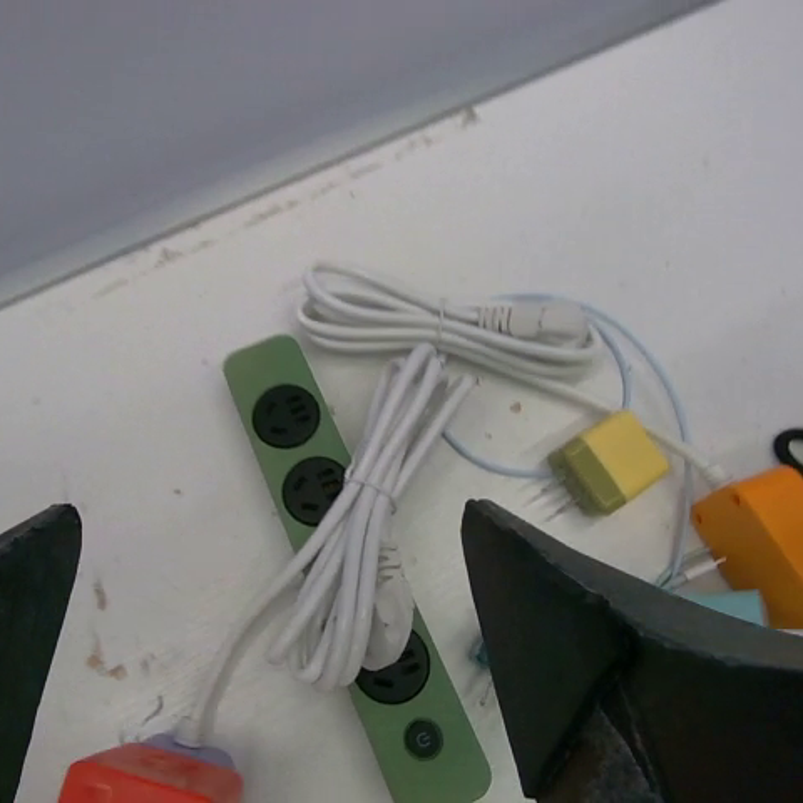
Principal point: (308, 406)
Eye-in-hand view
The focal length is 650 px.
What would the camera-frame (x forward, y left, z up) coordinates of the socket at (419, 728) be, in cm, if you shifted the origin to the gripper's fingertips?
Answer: (14.4, -5.8, -12.0)
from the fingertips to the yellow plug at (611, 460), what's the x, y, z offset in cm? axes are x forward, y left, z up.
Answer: (18.3, -16.3, -0.3)
